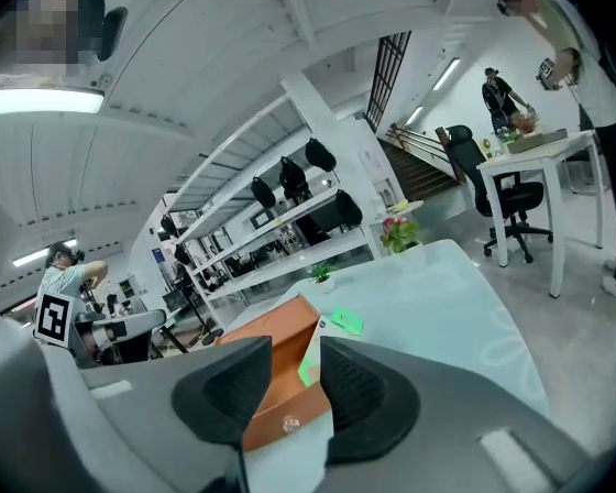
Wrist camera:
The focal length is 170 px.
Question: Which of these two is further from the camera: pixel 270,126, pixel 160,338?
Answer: pixel 160,338

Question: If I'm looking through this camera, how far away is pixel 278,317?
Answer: 0.33m

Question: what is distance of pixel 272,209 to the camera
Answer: 1.49m

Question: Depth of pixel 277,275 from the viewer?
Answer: 1.44m

